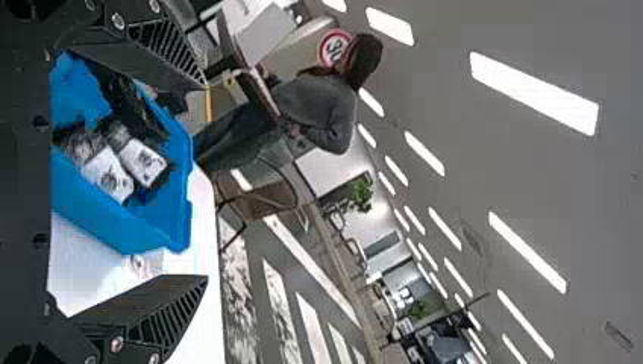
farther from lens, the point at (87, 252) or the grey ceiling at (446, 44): The grey ceiling at (446, 44)
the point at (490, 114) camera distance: 3.2 metres
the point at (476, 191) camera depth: 4.3 metres
